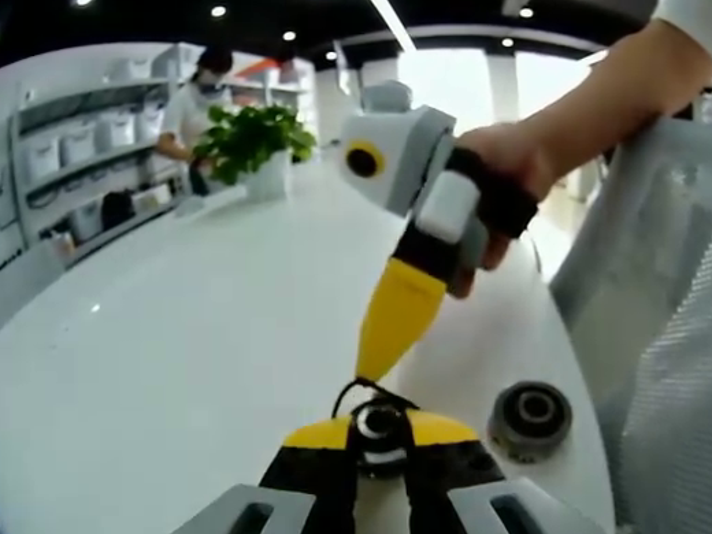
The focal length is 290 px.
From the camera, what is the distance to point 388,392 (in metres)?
0.132

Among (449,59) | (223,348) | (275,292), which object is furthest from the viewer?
(449,59)

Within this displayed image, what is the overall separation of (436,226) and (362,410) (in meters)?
0.089

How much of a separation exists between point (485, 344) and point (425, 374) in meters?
0.050

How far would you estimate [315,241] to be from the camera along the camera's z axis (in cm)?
40.3

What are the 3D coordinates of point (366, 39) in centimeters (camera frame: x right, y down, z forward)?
(10.0, -366.2, 361.9)

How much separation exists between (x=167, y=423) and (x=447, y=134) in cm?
25.8

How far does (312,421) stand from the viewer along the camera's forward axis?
142 mm

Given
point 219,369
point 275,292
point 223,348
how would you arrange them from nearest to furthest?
point 219,369
point 223,348
point 275,292

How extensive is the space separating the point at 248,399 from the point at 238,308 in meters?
0.118

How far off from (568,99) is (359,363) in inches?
9.71

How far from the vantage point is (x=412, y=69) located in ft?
13.200

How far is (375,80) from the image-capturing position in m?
4.287

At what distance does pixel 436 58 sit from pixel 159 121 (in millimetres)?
4234

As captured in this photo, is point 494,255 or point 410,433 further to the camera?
point 494,255

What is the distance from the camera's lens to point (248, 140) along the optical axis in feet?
2.229

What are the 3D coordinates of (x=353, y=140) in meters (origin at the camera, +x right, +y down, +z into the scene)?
(-0.002, -0.084, 0.180)

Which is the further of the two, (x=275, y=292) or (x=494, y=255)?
(x=275, y=292)

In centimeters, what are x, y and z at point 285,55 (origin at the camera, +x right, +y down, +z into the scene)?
(-111.9, -324.2, 350.9)

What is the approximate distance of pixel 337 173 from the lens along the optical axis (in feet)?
3.620

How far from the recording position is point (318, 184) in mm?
910

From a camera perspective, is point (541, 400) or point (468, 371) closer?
point (541, 400)

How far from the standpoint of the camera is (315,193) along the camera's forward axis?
74.8 cm
